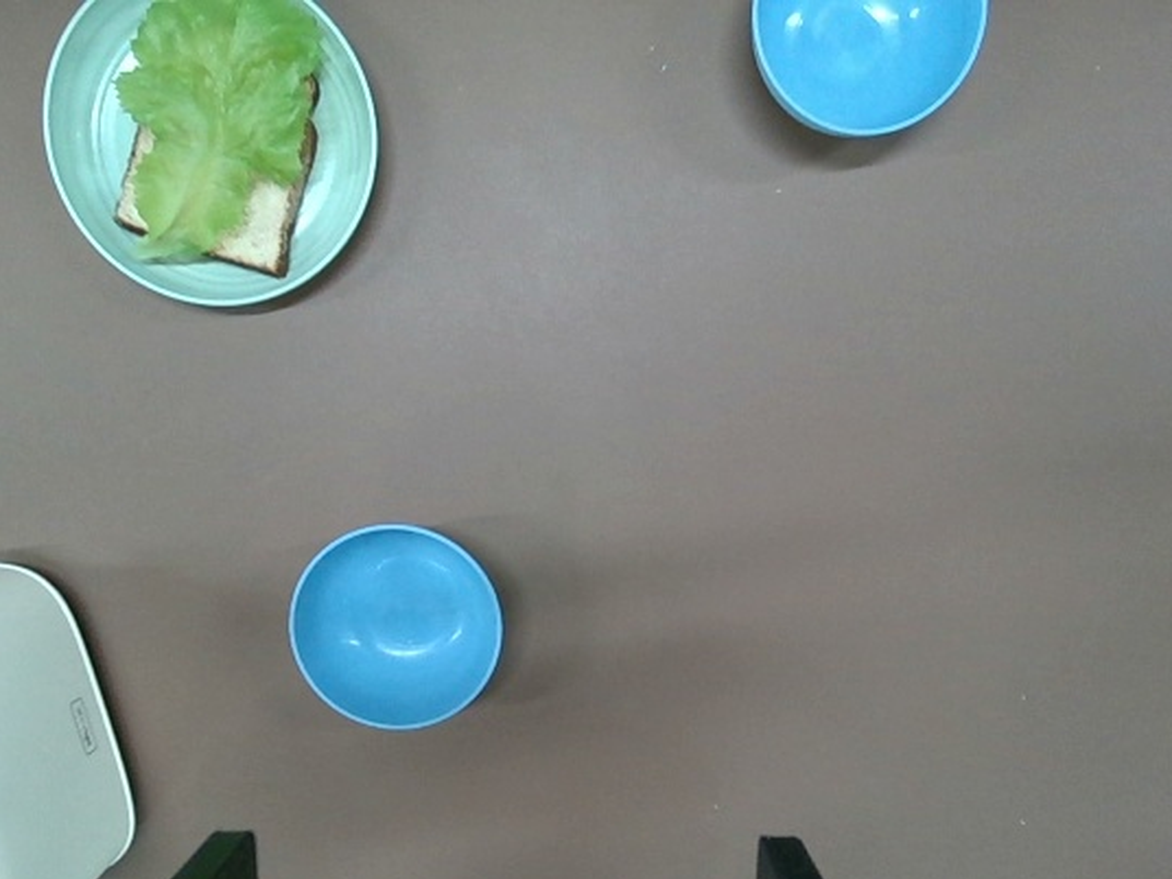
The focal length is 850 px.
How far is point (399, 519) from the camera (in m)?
0.583
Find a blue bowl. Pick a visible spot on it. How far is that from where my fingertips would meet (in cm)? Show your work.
Where the fingertips would meet: pixel (511, 854), depth ≈ 16.4 cm
Blue bowl: pixel (396, 626), depth ≈ 58.5 cm
Ahead = object depth − fingertip depth = 58.5 − 16.4 = 42.1 cm
Right of the fingertips ≈ -10.5 cm
Down from the fingertips ≈ 0.1 cm
Straight-line distance = √(ahead² + right² + down²) = √(42.1² + (-10.5)² + 0.1²) = 43.4 cm
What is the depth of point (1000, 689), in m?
0.611
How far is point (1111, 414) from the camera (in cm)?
57.6
